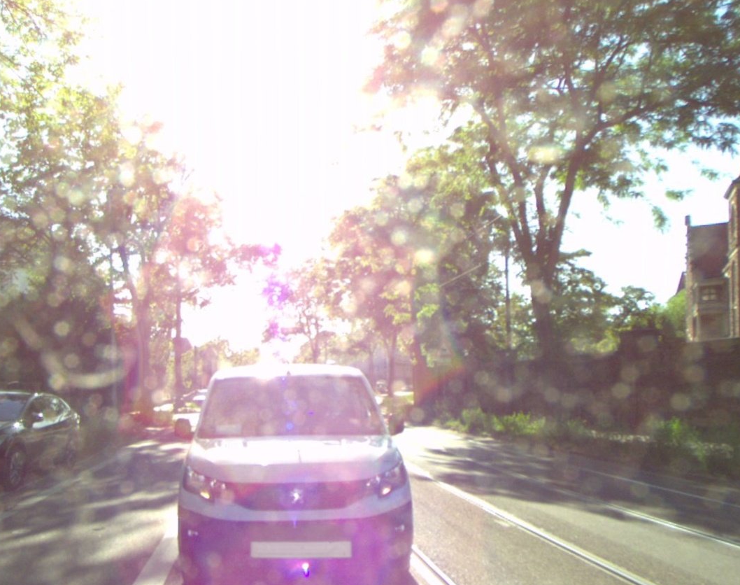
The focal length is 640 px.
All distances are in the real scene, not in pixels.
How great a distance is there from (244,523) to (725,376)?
14040 mm

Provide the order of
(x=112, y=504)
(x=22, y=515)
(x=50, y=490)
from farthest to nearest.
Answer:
(x=50, y=490) > (x=112, y=504) > (x=22, y=515)

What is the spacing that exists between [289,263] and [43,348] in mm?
53573

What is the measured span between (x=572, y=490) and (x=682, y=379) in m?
7.73

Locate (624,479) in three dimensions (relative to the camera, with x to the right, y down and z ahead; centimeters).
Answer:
(427, 325, 1122)

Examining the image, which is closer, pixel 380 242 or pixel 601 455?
pixel 601 455

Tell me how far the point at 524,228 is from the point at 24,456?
12.1 metres

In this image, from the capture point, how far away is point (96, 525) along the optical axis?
24.2 feet

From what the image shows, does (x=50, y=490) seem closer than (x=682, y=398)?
Yes

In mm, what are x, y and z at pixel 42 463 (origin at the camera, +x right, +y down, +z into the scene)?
(-5974, 3055, 10538)

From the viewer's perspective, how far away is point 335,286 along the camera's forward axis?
49.2 meters

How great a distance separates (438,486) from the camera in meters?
10.3

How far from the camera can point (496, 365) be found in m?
28.3

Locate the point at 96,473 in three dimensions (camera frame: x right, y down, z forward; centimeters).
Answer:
(-572, 371, 1221)

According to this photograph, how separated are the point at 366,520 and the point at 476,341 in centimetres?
6445

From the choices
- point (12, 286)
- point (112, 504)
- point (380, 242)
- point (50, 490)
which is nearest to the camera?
point (112, 504)

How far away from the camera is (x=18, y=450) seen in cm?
950

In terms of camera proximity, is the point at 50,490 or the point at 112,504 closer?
the point at 112,504

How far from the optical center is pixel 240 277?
39431mm

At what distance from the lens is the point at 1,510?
853 cm

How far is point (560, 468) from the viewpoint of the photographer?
41.5 ft

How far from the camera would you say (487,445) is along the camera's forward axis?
17259 millimetres

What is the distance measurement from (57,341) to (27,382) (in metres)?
2.21
